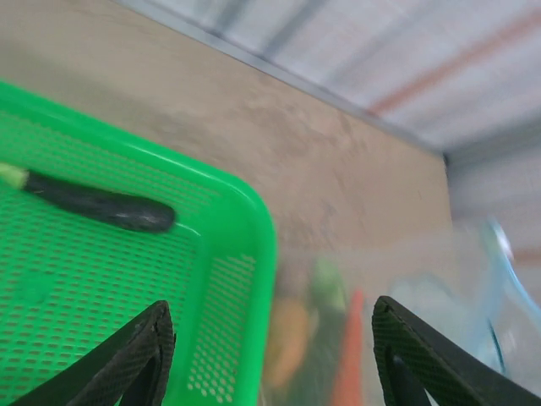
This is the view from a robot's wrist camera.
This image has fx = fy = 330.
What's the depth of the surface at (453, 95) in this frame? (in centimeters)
It's roughly 61.3 centimeters from the lens.

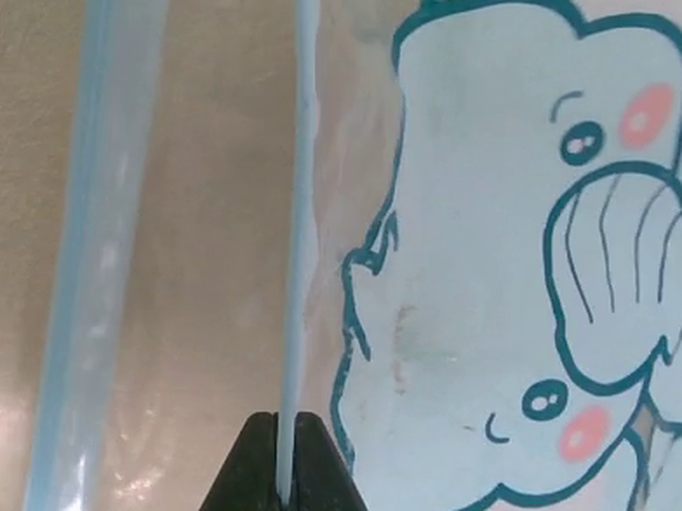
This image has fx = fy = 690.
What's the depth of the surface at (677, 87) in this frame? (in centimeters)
It's roughly 18.5 centimeters from the lens.

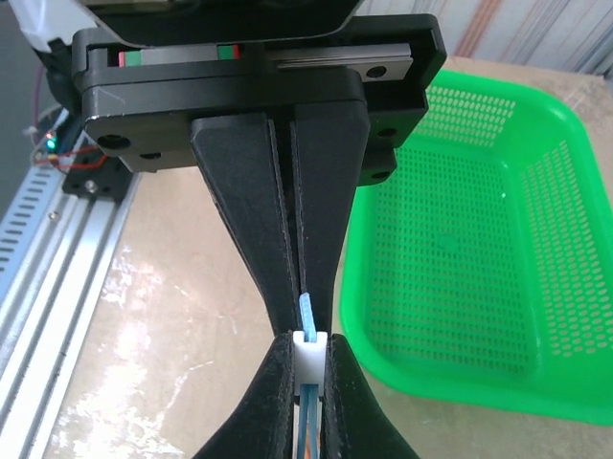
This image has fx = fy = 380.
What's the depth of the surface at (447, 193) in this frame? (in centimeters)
It's roughly 48.9 centimeters from the lens.

